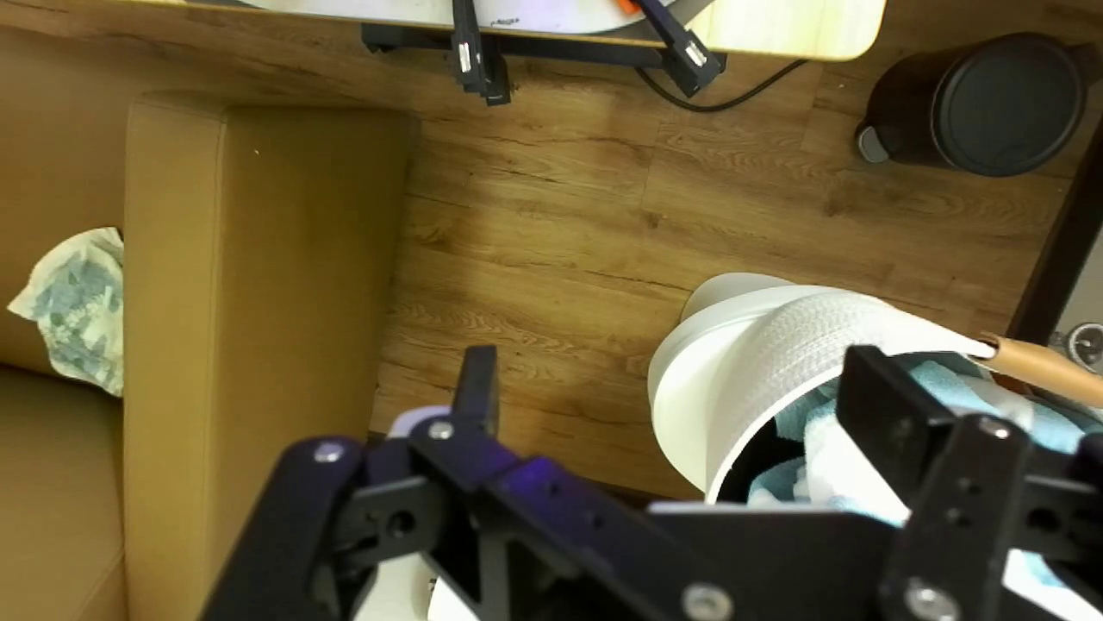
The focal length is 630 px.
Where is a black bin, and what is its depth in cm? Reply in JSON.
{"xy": [1008, 103], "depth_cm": 92.6}
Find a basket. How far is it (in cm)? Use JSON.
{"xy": [801, 354], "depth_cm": 61.6}
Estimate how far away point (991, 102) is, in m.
0.927
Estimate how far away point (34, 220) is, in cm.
95.8
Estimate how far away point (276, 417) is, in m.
0.899
